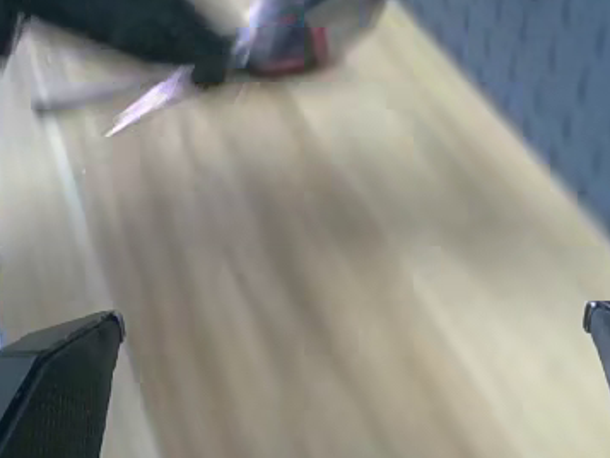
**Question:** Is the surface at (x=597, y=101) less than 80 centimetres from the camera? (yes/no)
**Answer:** Yes.

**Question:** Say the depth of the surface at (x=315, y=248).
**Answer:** Around 33.8 centimetres.

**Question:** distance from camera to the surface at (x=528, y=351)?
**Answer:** 29.8 centimetres from the camera.

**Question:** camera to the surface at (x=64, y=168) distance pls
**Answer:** Somewhere near 38.0 centimetres.

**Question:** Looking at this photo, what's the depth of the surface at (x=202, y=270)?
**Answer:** Looks like 33.1 centimetres.

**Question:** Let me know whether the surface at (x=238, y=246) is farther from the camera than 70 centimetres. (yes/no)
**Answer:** No.

